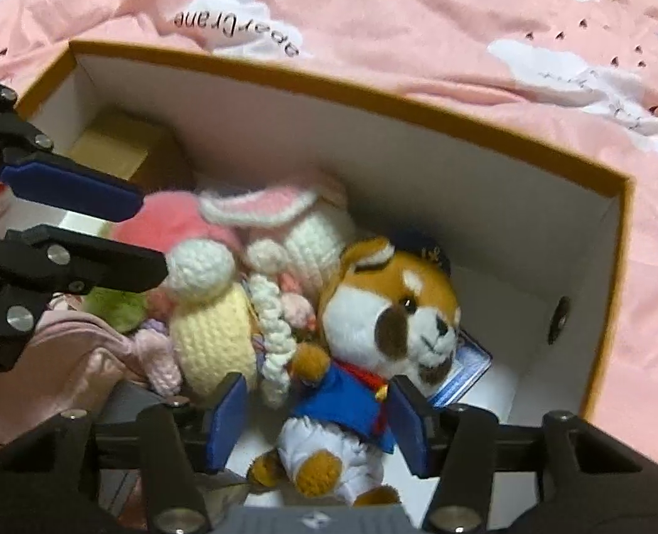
<question>Distance of the spot at (30, 129) from the lens?</question>
<answer>approximately 5 inches</answer>
<question>What's the range from the camera to the pink plush at (164, 228)?</question>
<answer>approximately 8 inches</answer>
<question>Between the spot at (55, 170) and the tan carton at (120, 146), which is nearer the lens?</question>
<answer>the spot at (55, 170)</answer>
<question>Along the viewing direction, how far away is the dog at (377, 328)?</question>
<answer>approximately 7 inches</answer>
<question>Estimate depth: the box at (302, 86).</question>
<answer>approximately 7 inches</answer>
<question>Let me know the depth of the spot at (153, 468).</question>
<answer>approximately 3 inches</answer>
<question>How far does the box at (302, 86) sit from the pink plush at (164, 228)?</question>
<answer>approximately 4 inches</answer>
